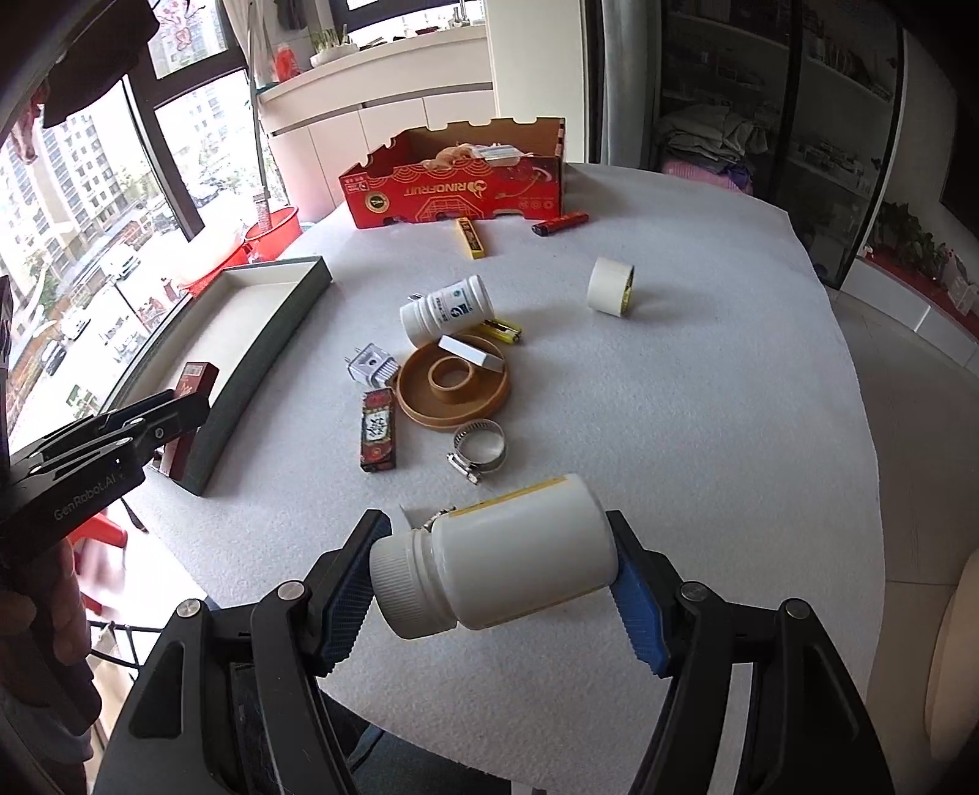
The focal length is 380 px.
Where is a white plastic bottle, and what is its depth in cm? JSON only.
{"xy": [505, 559], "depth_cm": 8.6}
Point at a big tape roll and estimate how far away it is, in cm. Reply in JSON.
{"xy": [610, 288], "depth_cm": 28.5}
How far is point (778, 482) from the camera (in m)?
0.213
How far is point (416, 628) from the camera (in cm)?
8.7
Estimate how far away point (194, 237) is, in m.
1.116
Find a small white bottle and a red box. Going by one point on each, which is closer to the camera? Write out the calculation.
Small white bottle: pixel (457, 307), depth ≈ 28.0 cm
Red box: pixel (392, 189), depth ≈ 41.1 cm
Compare the depths: 28.0 < 41.1
Closer: small white bottle
